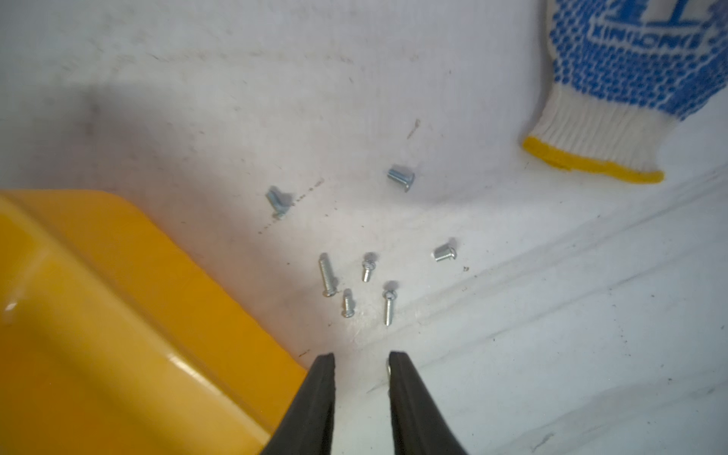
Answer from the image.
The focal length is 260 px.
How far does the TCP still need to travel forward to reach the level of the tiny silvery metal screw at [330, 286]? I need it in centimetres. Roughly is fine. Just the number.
7
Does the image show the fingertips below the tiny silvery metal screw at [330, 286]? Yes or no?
yes
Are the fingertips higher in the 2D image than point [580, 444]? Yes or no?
yes
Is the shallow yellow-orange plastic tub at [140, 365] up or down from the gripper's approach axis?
down
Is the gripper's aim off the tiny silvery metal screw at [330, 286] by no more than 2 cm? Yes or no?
no
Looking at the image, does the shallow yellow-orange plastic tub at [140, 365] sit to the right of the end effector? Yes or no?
no
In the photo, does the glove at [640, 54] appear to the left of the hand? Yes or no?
no
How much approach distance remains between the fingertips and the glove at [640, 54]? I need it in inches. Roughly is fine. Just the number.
4
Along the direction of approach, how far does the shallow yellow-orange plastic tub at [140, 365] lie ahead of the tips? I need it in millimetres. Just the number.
61
